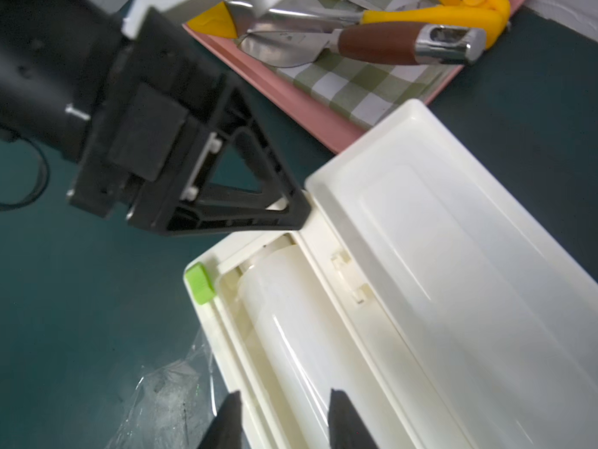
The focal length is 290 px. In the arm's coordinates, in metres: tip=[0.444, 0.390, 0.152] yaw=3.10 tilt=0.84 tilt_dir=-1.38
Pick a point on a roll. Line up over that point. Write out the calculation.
Roll: pixel (287, 315)
Spot straight below the gripper: (314, 394)
Gap right in the image ≈ -0.015 m
Gap up in the image ≈ 0.039 m
Image right, in the arm's axes = (cos(yaw), sin(yaw)) = (cos(3.10), sin(3.10)) = (-0.999, 0.042)
Image up, in the arm's axes = (-sin(yaw), cos(yaw)) = (-0.042, -0.999)
Move = gap right * image right + gap up * image up = -0.015 * (-0.999, 0.042) + 0.039 * (-0.042, -0.999) = (0.013, -0.040) m
Goal = tip + move = (0.444, 0.390) + (0.013, -0.040) = (0.457, 0.350) m
Distance to move = sqrt(0.013^2 + (-0.040)^2) = 0.042 m
Lined up before moving (within 0.02 m)? 0.042 >= 0.02, so no
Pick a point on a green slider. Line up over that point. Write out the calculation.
Green slider: pixel (198, 284)
Spot straight below the gripper: (314, 394)
Gap right in the image ≈ -0.065 m
Gap up in the image ≈ 0.055 m
Image right, in the arm's axes = (cos(yaw), sin(yaw)) = (cos(3.10), sin(3.10)) = (-0.999, 0.042)
Image up, in the arm's axes = (-sin(yaw), cos(yaw)) = (-0.042, -0.999)
Move = gap right * image right + gap up * image up = -0.065 * (-0.999, 0.042) + 0.055 * (-0.042, -0.999) = (0.063, -0.058) m
Goal = tip + move = (0.444, 0.390) + (0.063, -0.058) = (0.507, 0.332) m
Distance to move = sqrt(0.063^2 + (-0.058)^2) = 0.086 m
Lined up before moving (within 0.02 m)? 0.086 >= 0.02, so no
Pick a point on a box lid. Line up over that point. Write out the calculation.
Box lid: pixel (484, 284)
Spot straight below the gripper: (314, 394)
Gap right in the image ≈ 0.087 m
Gap up in the image ≈ 0.051 m
Image right, in the arm's axes = (cos(yaw), sin(yaw)) = (cos(3.10), sin(3.10)) = (-0.999, 0.042)
Image up, in the arm's axes = (-sin(yaw), cos(yaw)) = (-0.042, -0.999)
Move = gap right * image right + gap up * image up = 0.087 * (-0.999, 0.042) + 0.051 * (-0.042, -0.999) = (-0.089, -0.047) m
Goal = tip + move = (0.444, 0.390) + (-0.089, -0.047) = (0.355, 0.343) m
Distance to move = sqrt((-0.089)^2 + (-0.047)^2) = 0.101 m
Lined up before moving (within 0.02 m)? 0.101 >= 0.02, so no
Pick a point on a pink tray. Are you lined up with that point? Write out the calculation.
Pink tray: pixel (310, 118)
Spot straight below the gripper: (314, 394)
Gap right in the image ≈ -0.002 m
Gap up in the image ≈ 0.223 m
Image right, in the arm's axes = (cos(yaw), sin(yaw)) = (cos(3.10), sin(3.10)) = (-0.999, 0.042)
Image up, in the arm's axes = (-sin(yaw), cos(yaw)) = (-0.042, -0.999)
Move = gap right * image right + gap up * image up = -0.002 * (-0.999, 0.042) + 0.223 * (-0.042, -0.999) = (-0.007, -0.223) m
Goal = tip + move = (0.444, 0.390) + (-0.007, -0.223) = (0.437, 0.167) m
Distance to move = sqrt((-0.007)^2 + (-0.223)^2) = 0.223 m
Lined up (within 0.02 m)? 0.223 >= 0.02, so no
